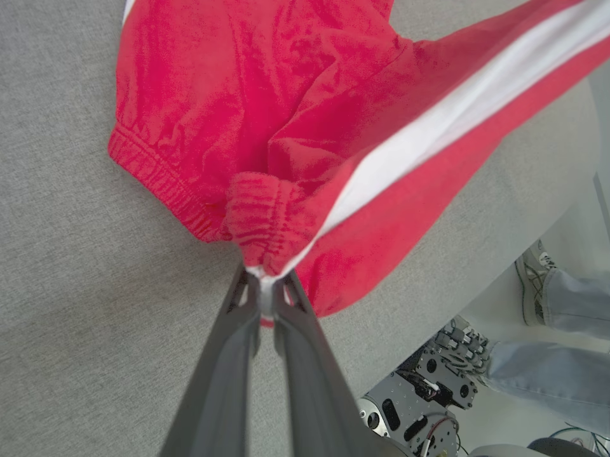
In camera coordinates, pixel 11,329 has a depth of 13.8cm.
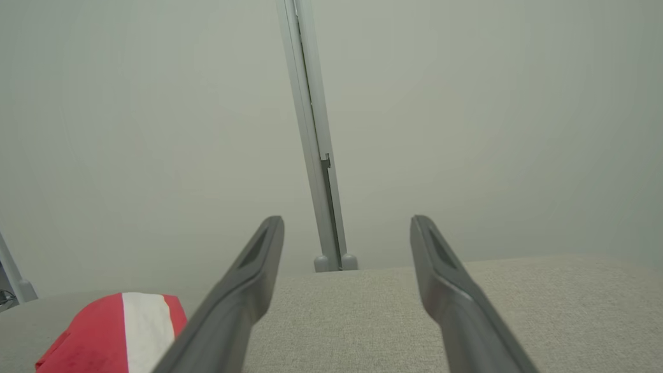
In camera coordinates, the garment seen at 118,348 has a depth of 21.5cm.
